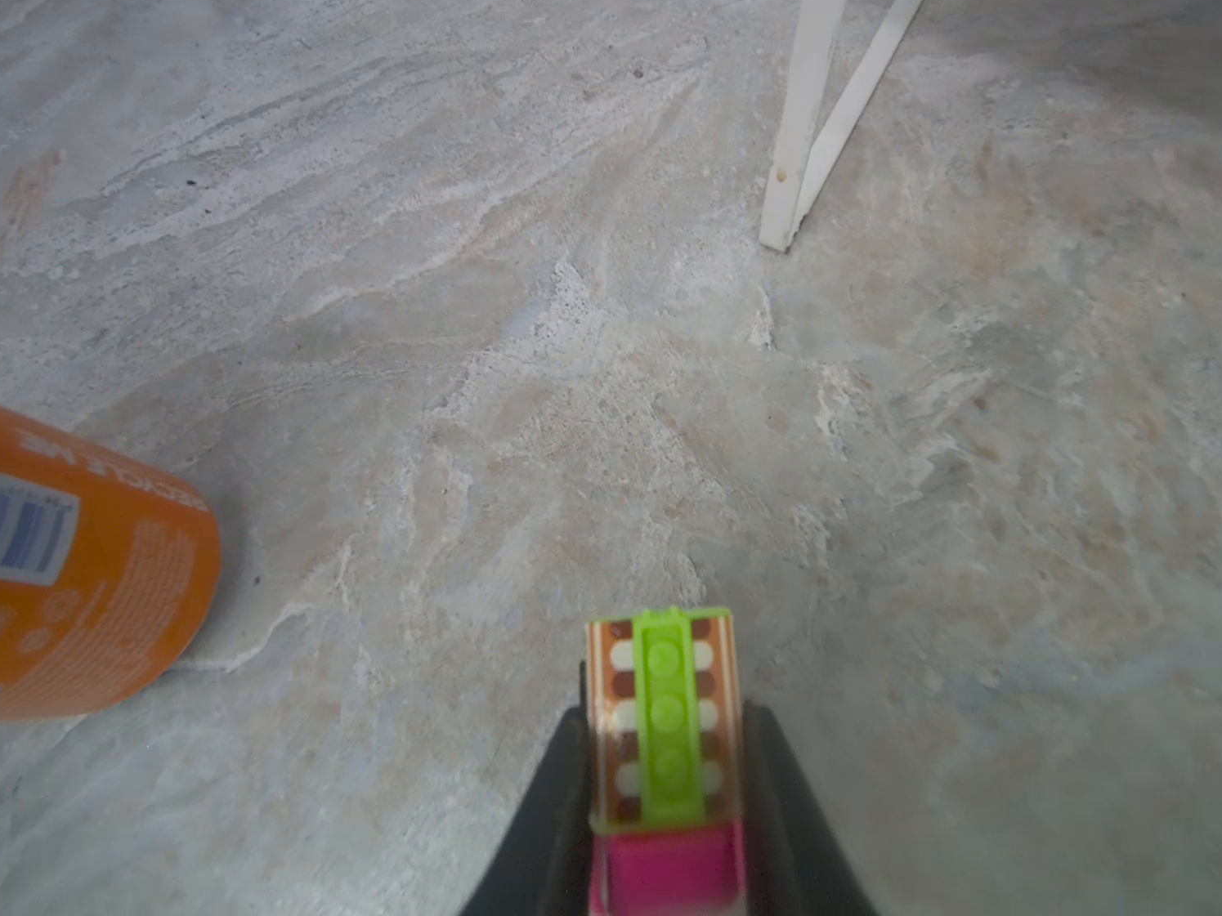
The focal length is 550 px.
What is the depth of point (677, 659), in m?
0.087
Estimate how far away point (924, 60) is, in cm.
26.0
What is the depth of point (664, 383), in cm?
19.7
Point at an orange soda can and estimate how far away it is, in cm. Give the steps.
Position in the image: (78, 582)
Endpoints: (72, 435), (72, 716)
Size in the image = 716 − 435 = 281 px
True size ≈ 6.7 cm
Depth = focal length × true size ÷ size in the image = 550 × 6.7 ÷ 281 = 13.1 cm
